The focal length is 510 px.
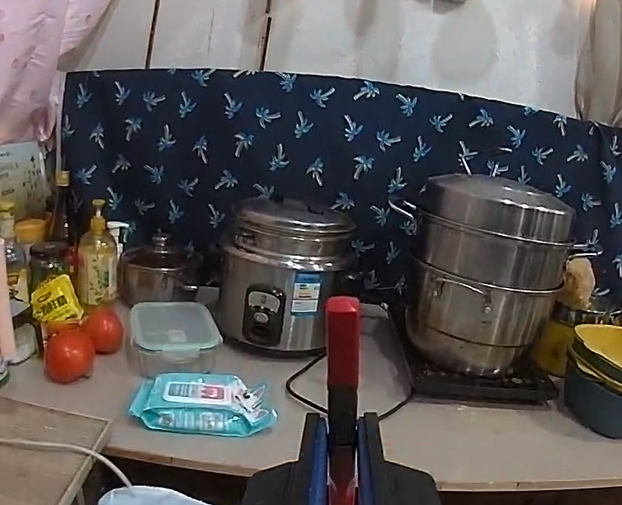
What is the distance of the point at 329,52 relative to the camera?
45.13 inches

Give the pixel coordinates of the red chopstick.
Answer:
[342, 354]

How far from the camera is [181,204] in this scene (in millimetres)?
1154

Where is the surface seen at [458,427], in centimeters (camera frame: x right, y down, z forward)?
(23.2, 27.5, 74.3)

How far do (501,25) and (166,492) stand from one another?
122.4 cm

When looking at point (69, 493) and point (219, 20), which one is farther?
point (219, 20)

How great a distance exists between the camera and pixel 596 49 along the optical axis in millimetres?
1082

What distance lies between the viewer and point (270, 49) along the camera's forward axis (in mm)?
1146

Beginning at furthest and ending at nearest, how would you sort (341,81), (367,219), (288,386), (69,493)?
(367,219)
(341,81)
(288,386)
(69,493)

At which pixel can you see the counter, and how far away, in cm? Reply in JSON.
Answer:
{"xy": [547, 445], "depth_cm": 70.7}

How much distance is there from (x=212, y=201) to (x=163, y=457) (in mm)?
665

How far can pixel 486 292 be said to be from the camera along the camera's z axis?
770 millimetres

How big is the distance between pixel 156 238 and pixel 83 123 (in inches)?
13.24

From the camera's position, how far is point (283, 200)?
972 mm

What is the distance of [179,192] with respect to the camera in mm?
1144

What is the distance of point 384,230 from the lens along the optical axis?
114.7 centimetres

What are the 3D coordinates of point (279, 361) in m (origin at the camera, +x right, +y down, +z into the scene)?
(-0.058, 0.193, 0.894)

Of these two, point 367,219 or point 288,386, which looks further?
point 367,219

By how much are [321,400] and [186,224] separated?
1.904 feet
